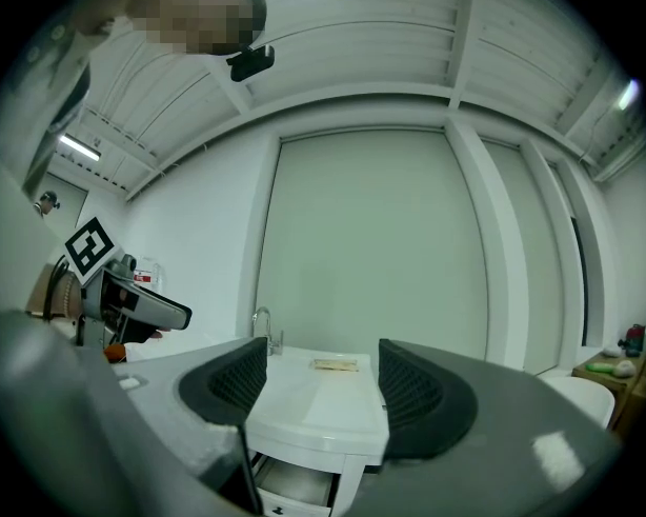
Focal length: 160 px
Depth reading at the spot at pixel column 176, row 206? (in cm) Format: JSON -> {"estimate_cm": 129.3}
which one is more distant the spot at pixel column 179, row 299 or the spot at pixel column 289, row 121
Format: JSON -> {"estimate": "spot at pixel column 289, row 121"}
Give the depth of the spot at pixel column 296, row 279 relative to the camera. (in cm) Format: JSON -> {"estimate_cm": 98.0}
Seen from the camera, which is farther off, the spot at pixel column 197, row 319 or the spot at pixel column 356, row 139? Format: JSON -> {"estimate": "spot at pixel column 356, row 139"}
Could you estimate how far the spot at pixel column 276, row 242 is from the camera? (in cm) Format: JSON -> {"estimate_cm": 107.0}
